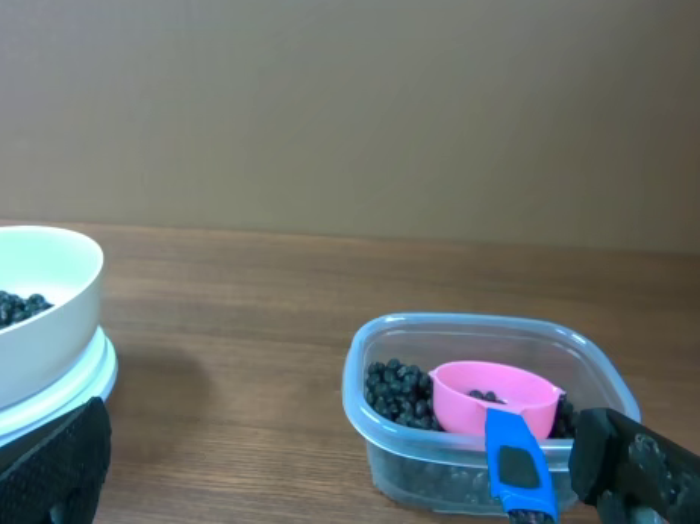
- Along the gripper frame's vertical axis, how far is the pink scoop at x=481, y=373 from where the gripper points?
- 0.142 metres down
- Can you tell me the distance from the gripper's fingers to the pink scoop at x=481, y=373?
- 0.257 metres
